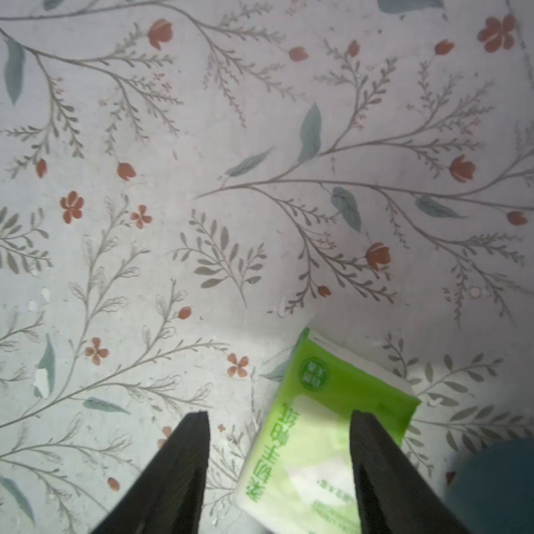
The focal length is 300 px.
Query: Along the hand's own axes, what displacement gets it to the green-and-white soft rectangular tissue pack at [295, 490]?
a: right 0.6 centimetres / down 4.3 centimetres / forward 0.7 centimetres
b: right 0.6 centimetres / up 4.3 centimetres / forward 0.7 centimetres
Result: a
